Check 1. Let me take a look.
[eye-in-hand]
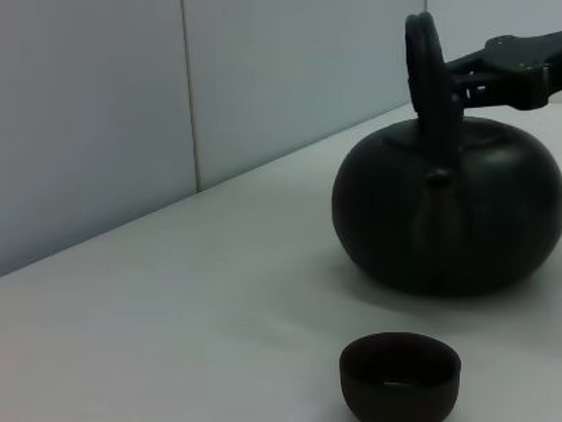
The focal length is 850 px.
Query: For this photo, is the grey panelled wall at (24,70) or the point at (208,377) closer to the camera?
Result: the point at (208,377)
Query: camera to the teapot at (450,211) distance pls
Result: 44.6 cm
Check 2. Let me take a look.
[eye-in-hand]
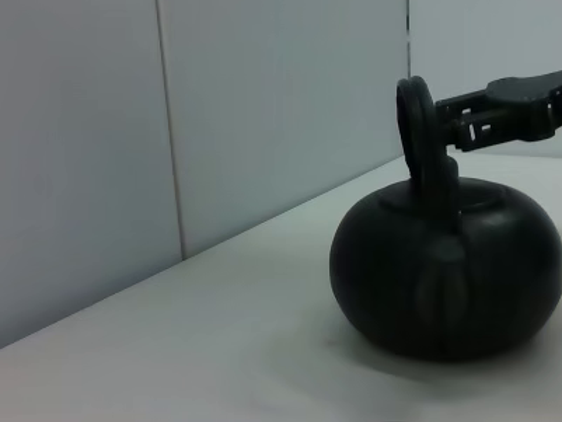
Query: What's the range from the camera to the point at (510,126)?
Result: 46.6 cm
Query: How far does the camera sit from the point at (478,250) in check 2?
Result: 43.5 cm
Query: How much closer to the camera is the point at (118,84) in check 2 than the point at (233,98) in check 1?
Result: 11.7 cm
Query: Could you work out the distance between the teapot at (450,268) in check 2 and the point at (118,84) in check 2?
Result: 29.5 cm
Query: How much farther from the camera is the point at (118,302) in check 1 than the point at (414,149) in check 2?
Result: 6.9 cm
